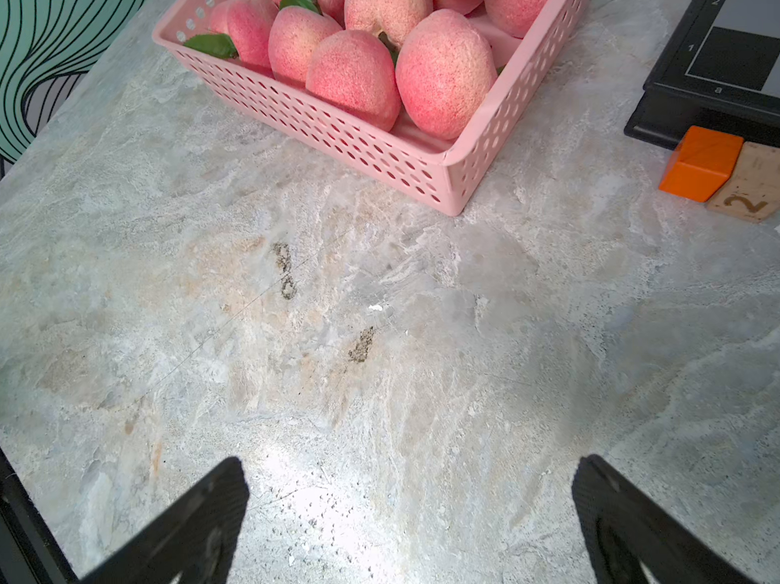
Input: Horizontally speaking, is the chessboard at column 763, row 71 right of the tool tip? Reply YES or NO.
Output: YES
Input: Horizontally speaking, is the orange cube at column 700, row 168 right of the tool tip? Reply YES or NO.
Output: YES
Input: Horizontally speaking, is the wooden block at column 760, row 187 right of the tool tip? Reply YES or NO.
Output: YES
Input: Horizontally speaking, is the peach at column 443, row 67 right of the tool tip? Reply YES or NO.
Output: YES
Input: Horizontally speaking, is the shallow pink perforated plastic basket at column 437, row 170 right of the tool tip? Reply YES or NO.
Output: YES
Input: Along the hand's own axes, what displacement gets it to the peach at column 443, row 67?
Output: right 2.7cm / up 10.9cm / forward 20.8cm
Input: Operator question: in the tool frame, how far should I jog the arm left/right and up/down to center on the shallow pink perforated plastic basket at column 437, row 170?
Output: right 2.0cm / up 5.3cm
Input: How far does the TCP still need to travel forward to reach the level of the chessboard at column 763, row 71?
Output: 17.5cm
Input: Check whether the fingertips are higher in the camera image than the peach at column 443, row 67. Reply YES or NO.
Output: NO
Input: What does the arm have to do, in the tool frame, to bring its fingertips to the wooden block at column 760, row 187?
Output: right 20.6cm / up 4.7cm / forward 13.7cm
